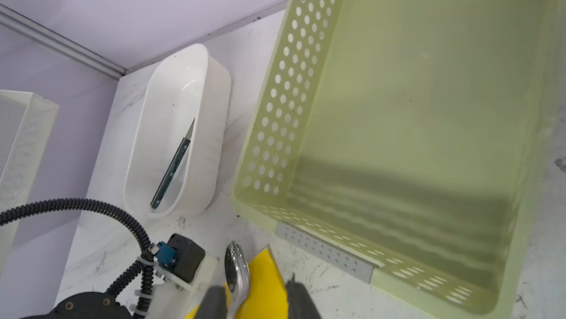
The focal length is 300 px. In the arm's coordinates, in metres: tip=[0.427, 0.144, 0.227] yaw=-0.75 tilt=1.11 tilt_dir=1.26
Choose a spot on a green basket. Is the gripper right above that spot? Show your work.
Green basket: pixel (393, 156)
Where the gripper would land: (383, 296)
Error right in the image ≈ 0.005 m
Error up in the image ≈ 0.107 m
Image right, in the arm's axes = (cos(yaw), sin(yaw)) = (cos(-0.75), sin(-0.75)) = (0.732, -0.682)
Image up, in the arm's axes = (-sin(yaw), cos(yaw)) = (0.682, 0.732)
Move = error right × image right + error up × image up = 0.005 × (0.732, -0.682) + 0.107 × (0.682, 0.732) = (0.077, 0.075) m
Target = tip + move = (0.427, 0.144) + (0.077, 0.075) = (0.504, 0.219) m
Distance to move = √(0.077² + 0.075²) = 0.107 m
Lined up (within 0.02 m)? 0.107 ≥ 0.02, so no
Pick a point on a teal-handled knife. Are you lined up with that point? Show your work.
Teal-handled knife: pixel (162, 189)
Where the gripper would land: (383, 296)
Error right in the image ≈ -0.333 m
Error up in the image ≈ 0.140 m
Image right, in the arm's axes = (cos(yaw), sin(yaw)) = (cos(-0.75), sin(-0.75)) = (0.732, -0.682)
Image up, in the arm's axes = (-sin(yaw), cos(yaw)) = (0.682, 0.732)
Move = error right × image right + error up × image up = -0.333 × (0.732, -0.682) + 0.140 × (0.682, 0.732) = (-0.148, 0.330) m
Target = tip + move = (0.427, 0.144) + (-0.148, 0.330) = (0.279, 0.474) m
Distance to move = √((-0.148)² + 0.330²) = 0.362 m
Lined up (within 0.02 m)? 0.362 ≥ 0.02, so no
